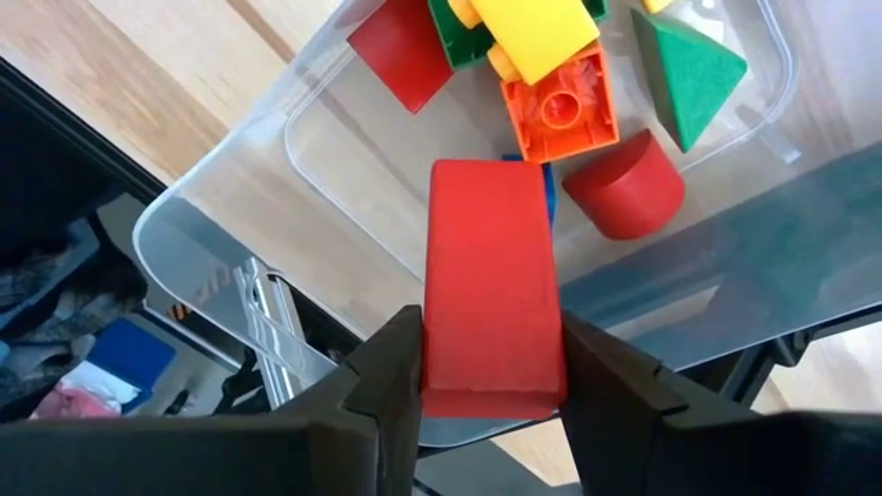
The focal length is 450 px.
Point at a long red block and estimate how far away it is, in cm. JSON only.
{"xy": [491, 281], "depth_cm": 9.7}
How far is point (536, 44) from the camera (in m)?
0.103
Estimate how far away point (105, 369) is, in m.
1.550
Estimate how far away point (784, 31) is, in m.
0.145
